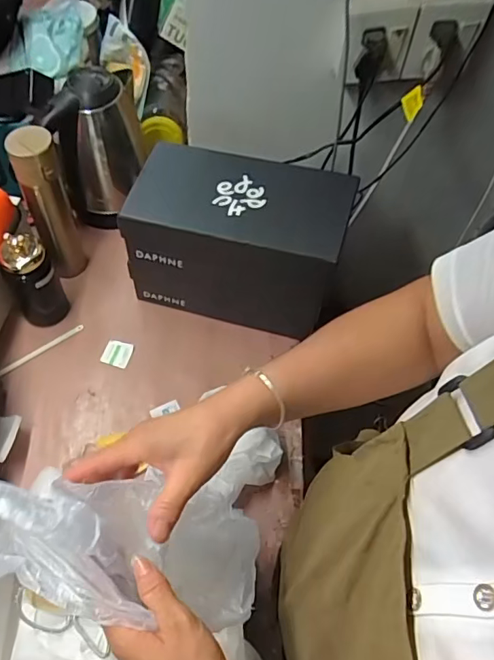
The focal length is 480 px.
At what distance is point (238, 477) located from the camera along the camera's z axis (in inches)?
23.77

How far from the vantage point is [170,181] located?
702mm

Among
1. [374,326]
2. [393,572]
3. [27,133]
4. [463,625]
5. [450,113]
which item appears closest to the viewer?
[463,625]

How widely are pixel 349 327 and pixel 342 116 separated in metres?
0.516

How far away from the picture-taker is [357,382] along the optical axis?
1.388 feet

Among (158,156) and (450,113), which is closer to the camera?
(158,156)

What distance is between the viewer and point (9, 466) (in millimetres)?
631

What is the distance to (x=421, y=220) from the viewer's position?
0.966 m

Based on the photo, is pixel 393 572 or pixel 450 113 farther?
pixel 450 113

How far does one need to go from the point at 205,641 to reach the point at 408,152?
0.764m

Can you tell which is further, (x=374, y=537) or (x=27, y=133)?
(x=27, y=133)

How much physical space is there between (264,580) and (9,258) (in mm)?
566

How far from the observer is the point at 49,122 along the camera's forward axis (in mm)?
746

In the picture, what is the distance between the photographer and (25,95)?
0.822 meters

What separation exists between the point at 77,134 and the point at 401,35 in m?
0.472

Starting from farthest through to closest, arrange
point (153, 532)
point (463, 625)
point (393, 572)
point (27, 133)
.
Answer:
point (27, 133) > point (153, 532) > point (393, 572) > point (463, 625)

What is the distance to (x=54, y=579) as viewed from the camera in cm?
29.6

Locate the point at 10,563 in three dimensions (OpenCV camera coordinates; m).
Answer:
(-0.170, 0.168, 0.306)

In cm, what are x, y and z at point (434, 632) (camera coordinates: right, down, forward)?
(9.3, 15.2, 23.6)

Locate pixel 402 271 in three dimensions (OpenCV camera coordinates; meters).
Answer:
(0.286, -0.099, 1.003)

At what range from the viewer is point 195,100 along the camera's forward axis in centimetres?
80.7

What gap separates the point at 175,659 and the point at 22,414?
50.9cm

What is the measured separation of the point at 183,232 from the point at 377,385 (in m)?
0.367
